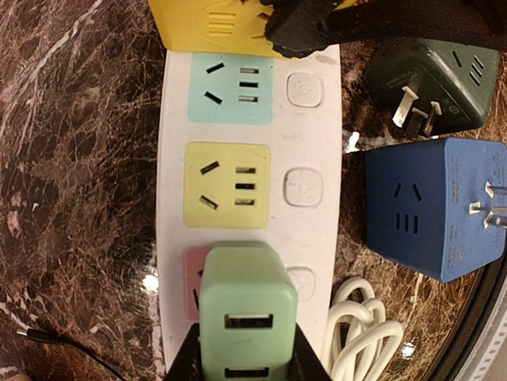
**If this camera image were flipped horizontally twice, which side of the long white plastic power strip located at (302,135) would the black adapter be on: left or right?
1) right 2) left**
1)

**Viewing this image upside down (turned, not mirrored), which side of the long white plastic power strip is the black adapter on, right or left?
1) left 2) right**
1)

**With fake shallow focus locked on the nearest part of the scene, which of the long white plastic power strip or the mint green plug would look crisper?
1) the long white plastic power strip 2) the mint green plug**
2)

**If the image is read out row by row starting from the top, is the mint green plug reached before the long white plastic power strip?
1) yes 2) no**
2)

